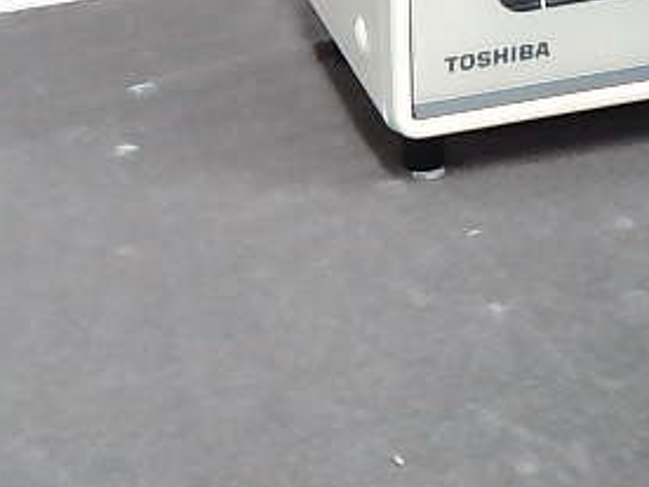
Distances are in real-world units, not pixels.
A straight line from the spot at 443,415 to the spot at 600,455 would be 4.6 centimeters long.
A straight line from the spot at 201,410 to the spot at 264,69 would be 29.5 centimeters long.
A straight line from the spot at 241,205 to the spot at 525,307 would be 13.8 centimeters long.
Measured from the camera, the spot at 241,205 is 45.3 centimeters away.
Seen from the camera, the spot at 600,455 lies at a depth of 30.4 centimeters.
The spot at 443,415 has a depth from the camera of 32.3 centimeters.
